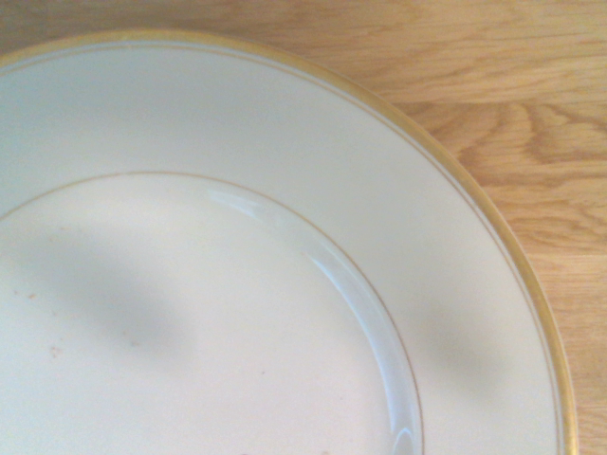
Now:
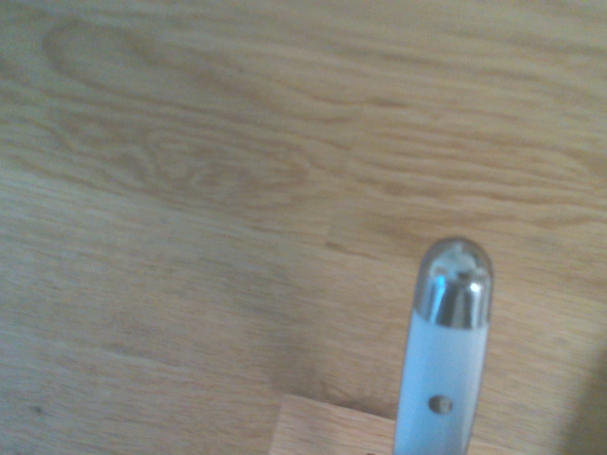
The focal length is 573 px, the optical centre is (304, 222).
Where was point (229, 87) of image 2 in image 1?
out of view
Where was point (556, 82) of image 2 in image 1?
out of view
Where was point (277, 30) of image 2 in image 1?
out of view
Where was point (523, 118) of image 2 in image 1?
out of view
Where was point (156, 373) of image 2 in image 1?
out of view
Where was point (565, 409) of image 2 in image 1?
out of view
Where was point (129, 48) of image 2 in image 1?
out of view
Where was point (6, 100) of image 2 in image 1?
out of view
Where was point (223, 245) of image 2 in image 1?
out of view
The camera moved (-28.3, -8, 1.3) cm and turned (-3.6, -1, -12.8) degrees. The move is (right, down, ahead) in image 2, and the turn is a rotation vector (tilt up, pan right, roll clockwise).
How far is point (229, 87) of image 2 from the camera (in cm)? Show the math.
Match in image 1: out of view, so can't triangulate
Depth by eye ≈ 18.7 cm
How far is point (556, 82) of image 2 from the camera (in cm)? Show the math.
Match in image 1: out of view, so can't triangulate
Depth by eye ≈ 18.4 cm
